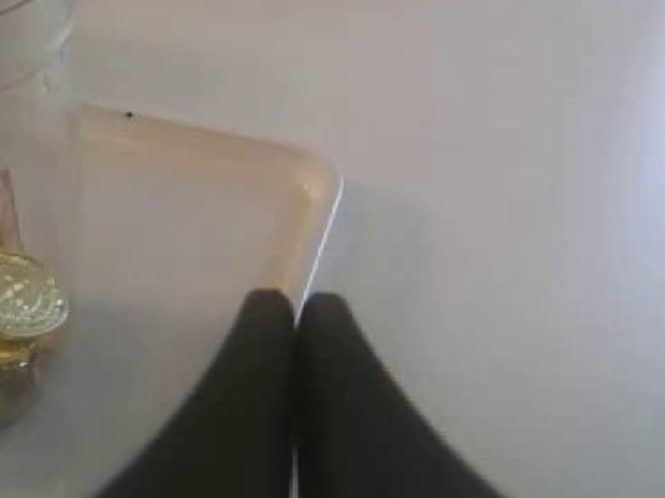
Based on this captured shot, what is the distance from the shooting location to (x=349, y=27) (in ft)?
1.667

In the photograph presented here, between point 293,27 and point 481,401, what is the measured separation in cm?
26.7

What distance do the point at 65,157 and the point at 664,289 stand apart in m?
0.257

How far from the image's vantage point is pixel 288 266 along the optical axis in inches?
13.96

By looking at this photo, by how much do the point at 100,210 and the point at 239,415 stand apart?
0.296m

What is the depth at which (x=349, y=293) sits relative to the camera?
349mm

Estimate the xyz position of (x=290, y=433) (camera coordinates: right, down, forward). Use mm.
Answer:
(-5, 19, 96)

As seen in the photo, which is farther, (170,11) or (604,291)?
(170,11)

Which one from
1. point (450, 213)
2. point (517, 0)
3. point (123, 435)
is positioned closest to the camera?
point (123, 435)

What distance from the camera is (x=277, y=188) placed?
0.390 metres

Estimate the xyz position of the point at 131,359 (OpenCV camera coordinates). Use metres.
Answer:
(-0.070, 0.038, 0.312)

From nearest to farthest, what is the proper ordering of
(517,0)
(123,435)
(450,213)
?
(123,435) < (450,213) < (517,0)

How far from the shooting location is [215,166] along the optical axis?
0.394 meters

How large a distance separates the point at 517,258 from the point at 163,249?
14.5 cm

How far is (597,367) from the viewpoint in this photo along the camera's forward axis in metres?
0.334

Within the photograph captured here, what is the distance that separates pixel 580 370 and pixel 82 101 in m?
0.248

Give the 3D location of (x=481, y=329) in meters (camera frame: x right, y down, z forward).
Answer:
(0.055, 0.029, 0.342)

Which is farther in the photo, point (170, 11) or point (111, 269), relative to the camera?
point (170, 11)

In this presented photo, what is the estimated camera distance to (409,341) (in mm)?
333

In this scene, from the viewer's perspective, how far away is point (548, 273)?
370 millimetres

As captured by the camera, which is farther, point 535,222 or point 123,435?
point 535,222

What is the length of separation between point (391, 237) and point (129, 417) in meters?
0.135

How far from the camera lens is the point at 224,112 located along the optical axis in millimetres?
431
